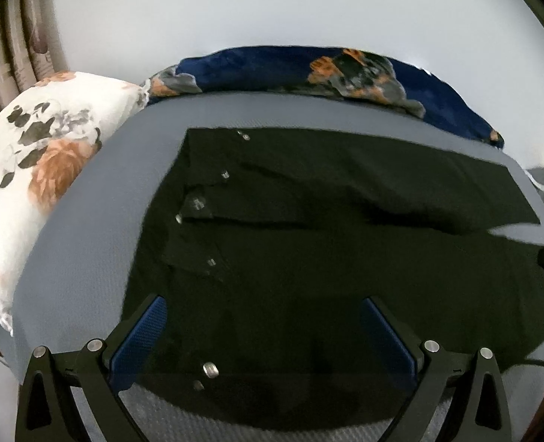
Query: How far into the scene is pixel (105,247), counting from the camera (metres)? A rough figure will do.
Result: 0.22 metres
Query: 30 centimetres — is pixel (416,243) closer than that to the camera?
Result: yes
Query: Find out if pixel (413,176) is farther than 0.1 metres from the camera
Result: yes
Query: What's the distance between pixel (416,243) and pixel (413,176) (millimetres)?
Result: 126 millimetres
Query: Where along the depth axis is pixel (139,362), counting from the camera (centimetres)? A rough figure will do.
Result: 7 centimetres
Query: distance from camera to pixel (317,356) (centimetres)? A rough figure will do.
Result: 16 centimetres
